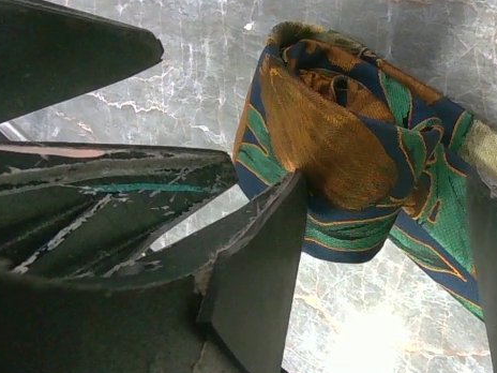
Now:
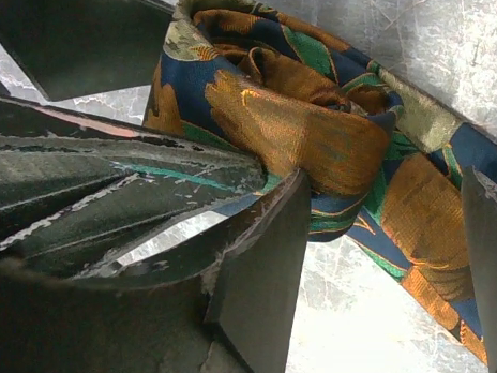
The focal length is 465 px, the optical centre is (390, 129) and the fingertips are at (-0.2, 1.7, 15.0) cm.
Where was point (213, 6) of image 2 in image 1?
[310, 39]
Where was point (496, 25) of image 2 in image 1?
out of view
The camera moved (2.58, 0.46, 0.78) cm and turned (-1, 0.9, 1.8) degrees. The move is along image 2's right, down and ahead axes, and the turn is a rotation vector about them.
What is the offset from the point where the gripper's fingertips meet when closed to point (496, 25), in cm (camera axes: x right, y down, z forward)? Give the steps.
Same point in image 1: out of view, so can't triangulate
Depth by eye ≈ 15.3 cm
Right of the camera = (x - centre x) × depth / focal length = (496 - 390) × 15.3 / 465 = 3.5 cm
Down from the camera = (y - centre y) × depth / focal length = (25 - 129) × 15.3 / 465 = -3.4 cm
From the fingertips = (right, down, depth) - fingertips = (3.5, -3.4, 15.3) - (-0.2, 1.7, 15.0) = (3.7, -5.1, 0.3) cm
Would closing now pinch that exact spot? no
